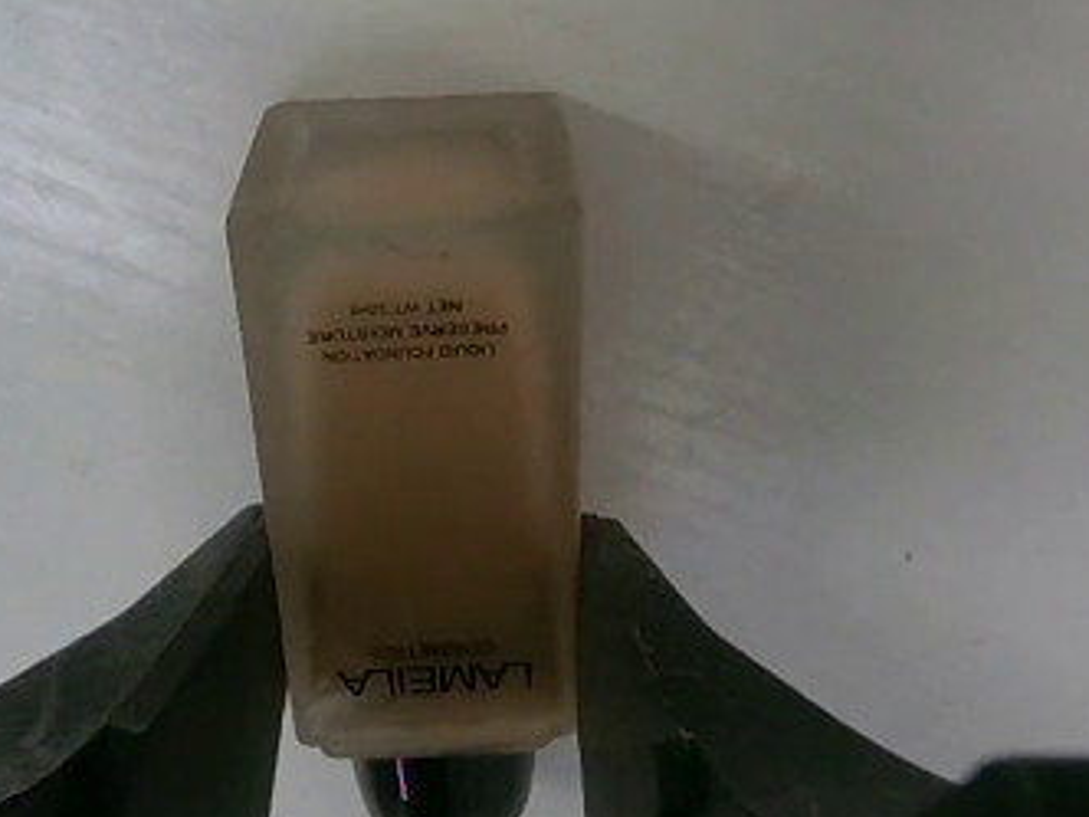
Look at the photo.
<question>The tan square bottle at x=405, y=237 is how far from the camera?
(a) 21 cm
(b) 11 cm</question>
<answer>b</answer>
<question>How wide does the hand have to open to take the tan square bottle at x=405, y=237?</question>
<answer>3 cm</answer>
<question>What is the length of the tan square bottle at x=405, y=237 at its widest or tallest, whichever is longer?
(a) 2 cm
(b) 4 cm
(c) 7 cm</question>
<answer>c</answer>
